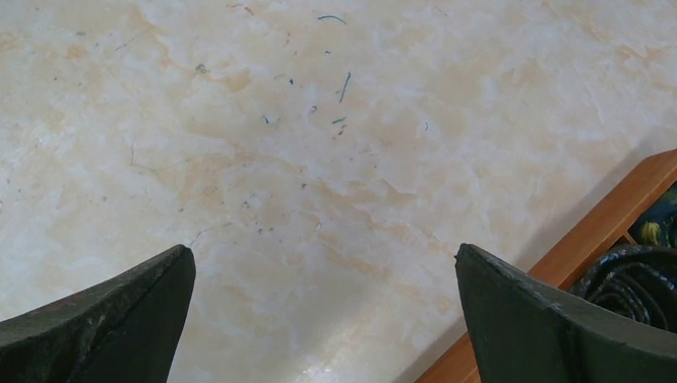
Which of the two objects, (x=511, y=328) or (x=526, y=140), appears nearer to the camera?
(x=511, y=328)

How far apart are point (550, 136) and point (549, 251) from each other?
88 mm

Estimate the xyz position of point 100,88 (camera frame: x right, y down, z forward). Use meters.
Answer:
(-0.164, -0.071, 0.300)

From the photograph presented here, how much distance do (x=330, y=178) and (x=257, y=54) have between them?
0.104m

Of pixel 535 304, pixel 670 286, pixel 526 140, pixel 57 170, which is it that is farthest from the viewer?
pixel 526 140

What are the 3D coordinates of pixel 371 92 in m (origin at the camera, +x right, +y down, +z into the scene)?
(0.024, -0.072, 0.323)

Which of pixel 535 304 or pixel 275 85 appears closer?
pixel 535 304

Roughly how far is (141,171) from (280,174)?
0.093 meters

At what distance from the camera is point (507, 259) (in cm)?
31.7

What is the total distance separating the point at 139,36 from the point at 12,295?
191 mm

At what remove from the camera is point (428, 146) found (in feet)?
1.057

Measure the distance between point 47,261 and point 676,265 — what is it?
384 millimetres

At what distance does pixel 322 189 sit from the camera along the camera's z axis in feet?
1.010

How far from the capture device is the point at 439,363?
29.4 centimetres

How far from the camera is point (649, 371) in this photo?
0.197 ft

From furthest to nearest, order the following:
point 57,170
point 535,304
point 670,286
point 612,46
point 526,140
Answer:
point 612,46, point 526,140, point 57,170, point 670,286, point 535,304

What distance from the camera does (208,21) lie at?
12.46 inches

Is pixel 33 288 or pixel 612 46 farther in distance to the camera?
pixel 612 46

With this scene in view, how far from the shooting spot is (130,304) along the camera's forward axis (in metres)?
0.100

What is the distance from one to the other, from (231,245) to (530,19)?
28.9 cm

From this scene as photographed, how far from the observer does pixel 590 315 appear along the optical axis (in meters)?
0.088

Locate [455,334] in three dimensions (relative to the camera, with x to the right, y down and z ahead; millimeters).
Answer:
(81, 99, 304)

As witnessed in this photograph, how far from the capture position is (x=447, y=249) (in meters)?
0.312
